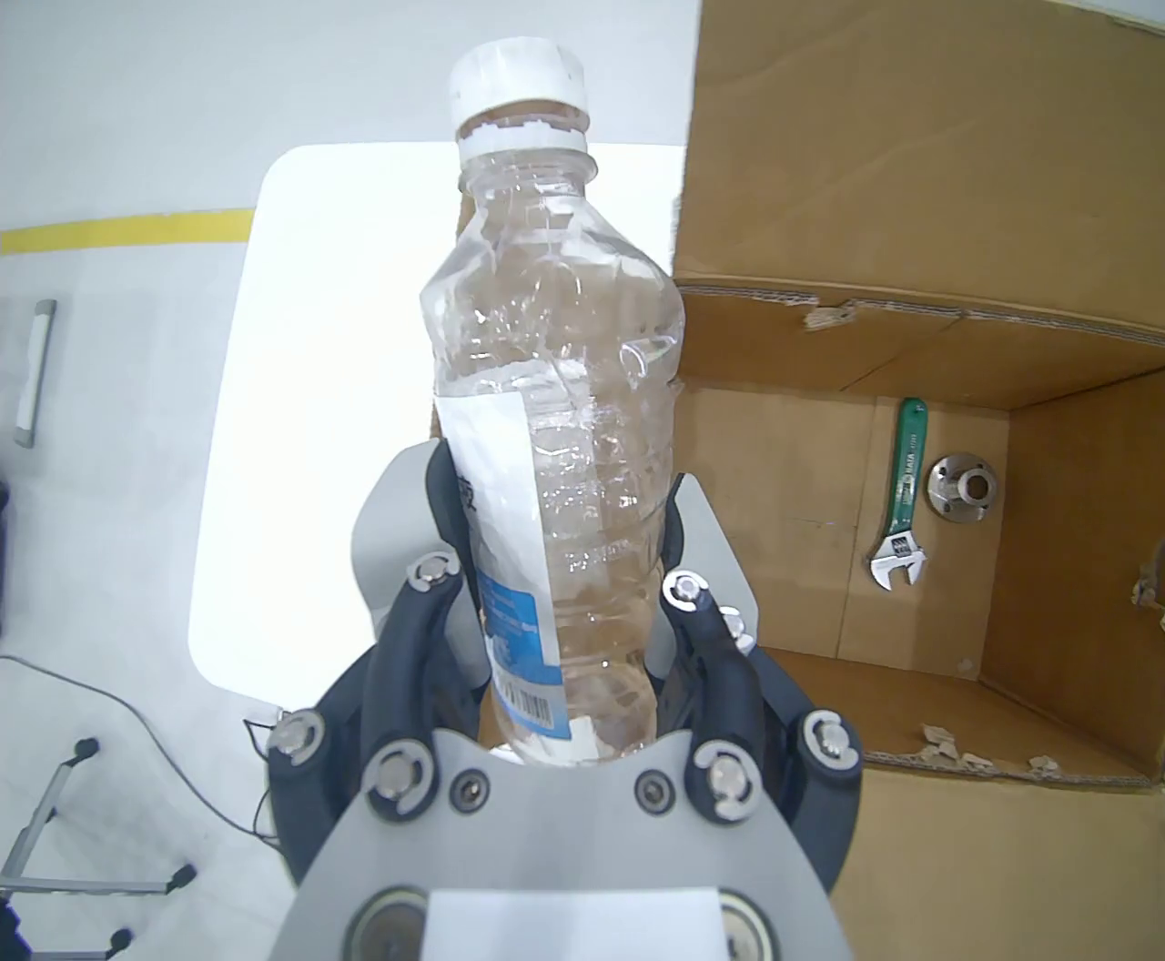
> Imagine walking toward the camera from a point far beyond both objects along its line of sight. Which would you reach second, the round metal flange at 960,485 or the white screw cap at 495,75?
The white screw cap
> Suppose the white screw cap at 495,75 slid a tiny bit left within the picture. Would its on-screen distance from the round metal flange grow?
Yes
> Is the claim 'the white screw cap at 495,75 is nearer the camera than the round metal flange' false?
No
> Suppose someone exchanges the positions of the round metal flange and the white screw cap at 495,75; where would the round metal flange sit relative to the white screw cap at 495,75 in the photo, left or right?
Left
